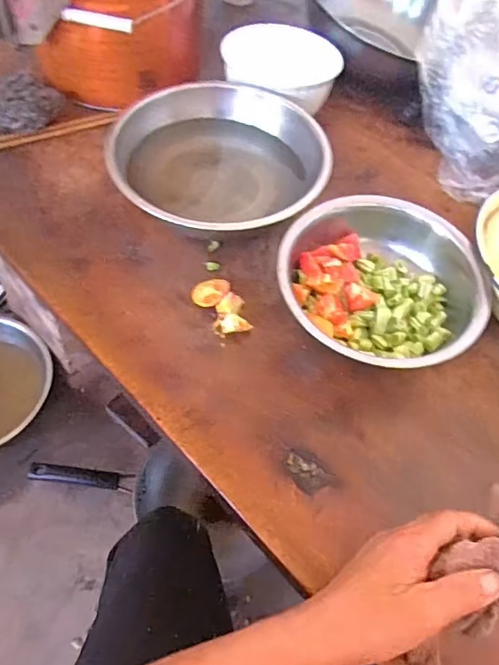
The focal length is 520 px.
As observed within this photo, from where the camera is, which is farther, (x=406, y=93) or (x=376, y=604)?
(x=406, y=93)

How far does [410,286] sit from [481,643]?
1.045 feet

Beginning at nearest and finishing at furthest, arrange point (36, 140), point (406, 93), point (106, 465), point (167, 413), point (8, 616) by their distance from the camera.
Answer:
point (167, 413)
point (36, 140)
point (406, 93)
point (8, 616)
point (106, 465)

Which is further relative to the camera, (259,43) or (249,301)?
(259,43)

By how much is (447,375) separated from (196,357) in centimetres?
24.8

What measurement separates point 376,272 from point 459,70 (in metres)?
0.32

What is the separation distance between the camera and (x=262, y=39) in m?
0.66

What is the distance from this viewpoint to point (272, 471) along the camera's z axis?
17.93 inches

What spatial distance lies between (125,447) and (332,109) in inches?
29.10

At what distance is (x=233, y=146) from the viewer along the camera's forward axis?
0.65 metres

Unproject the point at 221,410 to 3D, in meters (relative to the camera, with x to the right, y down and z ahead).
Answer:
(-0.026, 0.072, 0.481)

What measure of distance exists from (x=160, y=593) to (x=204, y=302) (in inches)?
12.92

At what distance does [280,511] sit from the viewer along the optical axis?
1.436 ft

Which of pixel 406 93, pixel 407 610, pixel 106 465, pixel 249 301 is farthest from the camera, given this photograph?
pixel 106 465

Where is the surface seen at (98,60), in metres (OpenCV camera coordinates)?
(-0.182, -0.328, 0.627)

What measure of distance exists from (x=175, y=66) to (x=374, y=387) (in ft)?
1.62

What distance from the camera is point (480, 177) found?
676 mm

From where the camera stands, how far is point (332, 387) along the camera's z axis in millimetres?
504

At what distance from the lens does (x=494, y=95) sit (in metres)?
0.66

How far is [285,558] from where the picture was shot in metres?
0.42

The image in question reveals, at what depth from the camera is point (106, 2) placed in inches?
22.70

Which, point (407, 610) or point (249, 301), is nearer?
point (407, 610)

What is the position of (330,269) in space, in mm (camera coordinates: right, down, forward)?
(83, -65, 533)
